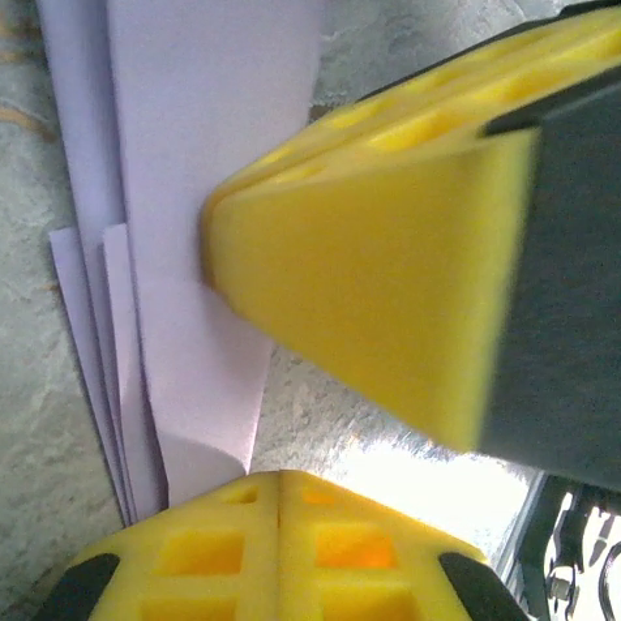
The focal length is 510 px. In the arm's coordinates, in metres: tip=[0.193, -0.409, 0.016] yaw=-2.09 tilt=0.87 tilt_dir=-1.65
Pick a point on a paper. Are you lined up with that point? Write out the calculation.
Paper: at (213, 72)
Where the gripper would land if lowered straight down: (254, 492)
Gap right in the image ≈ -0.014 m
Gap up in the image ≈ 0.071 m
Image right, in the arm's axes = (cos(yaw), sin(yaw)) = (cos(-2.09), sin(-2.09)) = (-0.496, -0.868)
Image up, in the arm's axes = (-sin(yaw), cos(yaw)) = (0.868, -0.496)
Move = gap right × image right + gap up × image up = -0.014 × (-0.496, -0.868) + 0.071 × (0.868, -0.496) = (0.069, -0.023) m
Goal = tip + move = (0.193, -0.409) + (0.069, -0.023) = (0.262, -0.432) m
Distance to move = √(0.069² + (-0.023)²) = 0.073 m
Lined up (within 0.02 m)? 0.073 ≥ 0.02, so no
